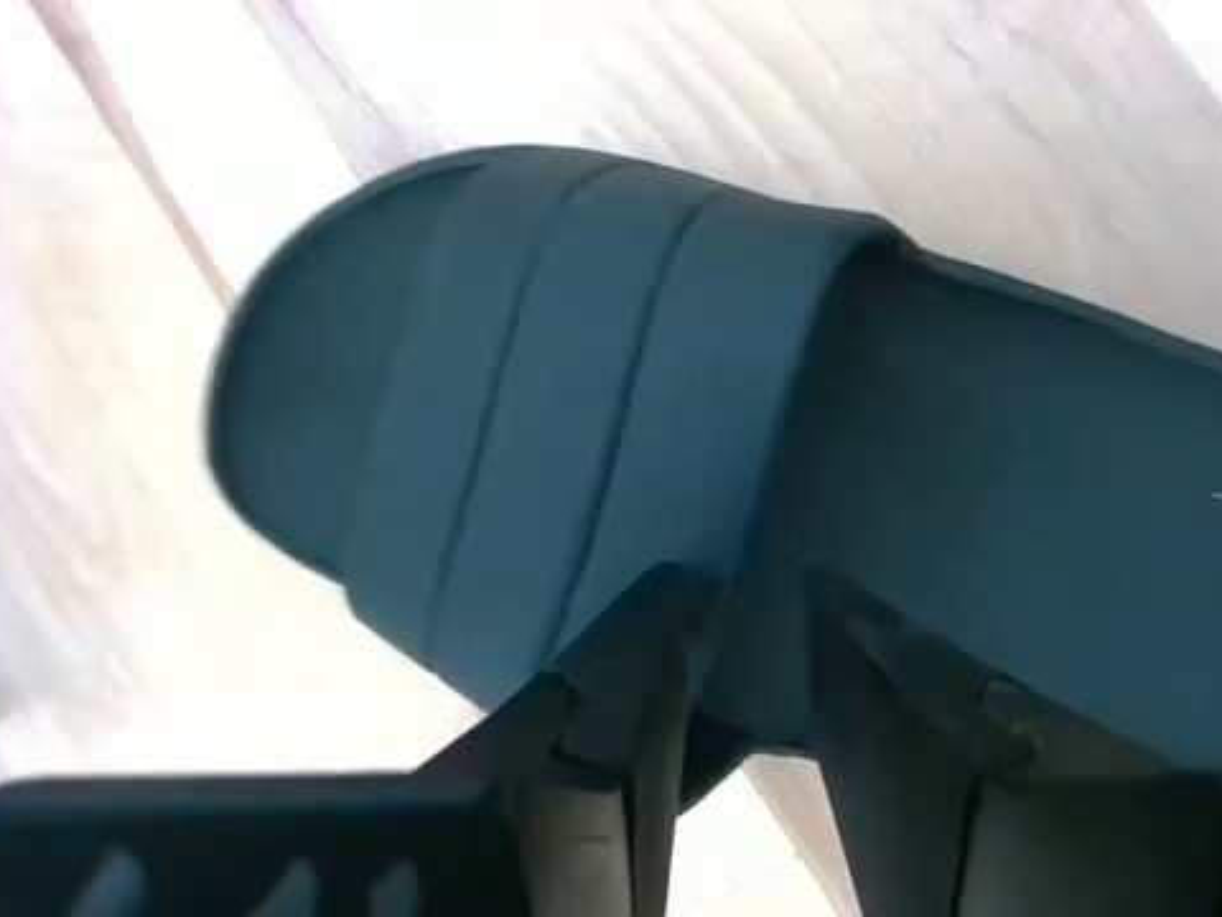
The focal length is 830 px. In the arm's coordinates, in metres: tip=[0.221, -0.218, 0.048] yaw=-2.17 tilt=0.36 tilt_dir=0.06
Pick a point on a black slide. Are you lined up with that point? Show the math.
Black slide: pixel (869, 459)
Where the gripper would land: (785, 539)
Gap right in the picture ≈ 0.016 m
Gap up in the picture ≈ 0.018 m
Picture right, in the arm's axes = (cos(yaw), sin(yaw)) = (cos(-2.17), sin(-2.17)) = (-0.564, -0.826)
Picture up, in the arm's axes = (-sin(yaw), cos(yaw)) = (0.826, -0.564)
Move = gap right × picture right + gap up × picture up = 0.016 × (-0.564, -0.826) + 0.018 × (0.826, -0.564) = (0.006, -0.023) m
Goal = tip + move = (0.221, -0.218) + (0.006, -0.023) = (0.227, -0.241) m
Distance to move = √(0.006² + (-0.023)²) = 0.024 m
Lined up (within 0.02 m)? 0.024 ≥ 0.02, so no
